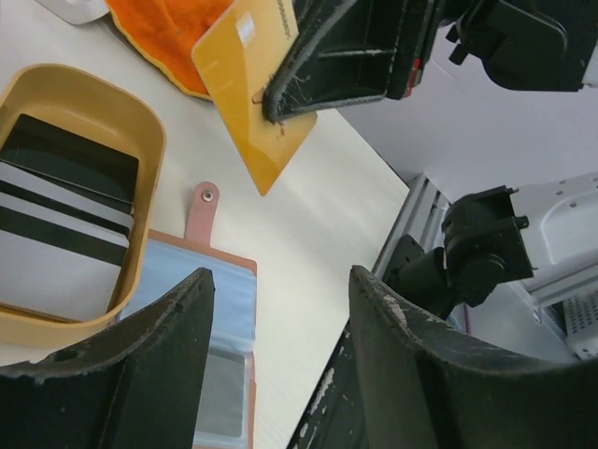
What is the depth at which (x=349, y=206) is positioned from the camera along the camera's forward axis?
50.0cm

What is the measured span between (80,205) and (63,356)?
0.207 m

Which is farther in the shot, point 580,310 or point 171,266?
point 580,310

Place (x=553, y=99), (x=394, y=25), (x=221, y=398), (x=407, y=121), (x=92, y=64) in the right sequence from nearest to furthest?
(x=394, y=25)
(x=221, y=398)
(x=92, y=64)
(x=553, y=99)
(x=407, y=121)

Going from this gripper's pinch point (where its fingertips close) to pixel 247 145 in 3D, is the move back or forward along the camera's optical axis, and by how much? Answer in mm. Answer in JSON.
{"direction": "forward", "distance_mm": 19}

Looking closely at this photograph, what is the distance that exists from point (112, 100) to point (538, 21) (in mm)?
290

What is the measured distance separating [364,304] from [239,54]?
96 millimetres

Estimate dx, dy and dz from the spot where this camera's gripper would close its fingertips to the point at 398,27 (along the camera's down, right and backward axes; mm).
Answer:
(-114, 55, -47)

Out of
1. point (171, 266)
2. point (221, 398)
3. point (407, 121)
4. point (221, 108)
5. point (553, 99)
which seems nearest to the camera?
point (221, 108)

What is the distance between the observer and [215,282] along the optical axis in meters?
0.302

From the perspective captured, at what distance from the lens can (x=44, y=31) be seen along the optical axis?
338mm

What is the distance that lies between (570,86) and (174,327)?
286 millimetres

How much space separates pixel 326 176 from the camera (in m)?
0.504

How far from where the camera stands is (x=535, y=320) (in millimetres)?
667

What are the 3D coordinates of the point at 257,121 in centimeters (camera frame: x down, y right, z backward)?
(-4.3, -1.7, -16.6)

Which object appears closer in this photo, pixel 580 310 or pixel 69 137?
pixel 69 137

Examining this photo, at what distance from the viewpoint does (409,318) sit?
0.312 feet

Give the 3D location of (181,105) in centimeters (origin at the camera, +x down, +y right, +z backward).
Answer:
(-11.9, -11.8, -40.0)

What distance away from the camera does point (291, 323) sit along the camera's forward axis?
0.340 metres

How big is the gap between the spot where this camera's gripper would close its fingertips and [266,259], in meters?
0.213

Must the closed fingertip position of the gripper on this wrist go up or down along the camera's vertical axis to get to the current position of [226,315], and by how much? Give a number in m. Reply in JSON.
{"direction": "down", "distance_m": 0.047}

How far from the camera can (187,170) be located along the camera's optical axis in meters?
0.357

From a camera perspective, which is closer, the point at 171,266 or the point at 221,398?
the point at 221,398

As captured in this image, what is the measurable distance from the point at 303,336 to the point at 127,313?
0.149m

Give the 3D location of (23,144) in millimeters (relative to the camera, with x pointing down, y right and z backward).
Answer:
(-53, -184, -261)

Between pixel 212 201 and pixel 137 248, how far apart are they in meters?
0.103

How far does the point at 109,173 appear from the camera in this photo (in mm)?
295
